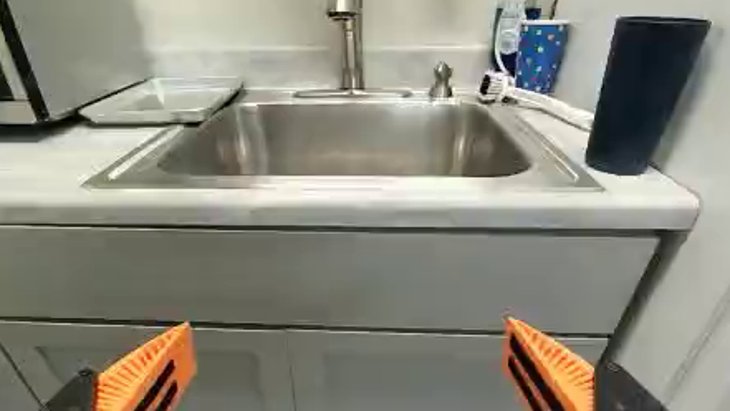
If the microwave near (0, 7) were picked up and set down at the blue dotted cup near (545, 37), it would have traveled across the image to the right.
Carrying the microwave near (0, 7) to the black cup near (654, 52) means a horizontal move to the right in the frame.
The depth of the black cup near (654, 52) relative to the blue dotted cup near (545, 37), from the camera's perspective: closer.
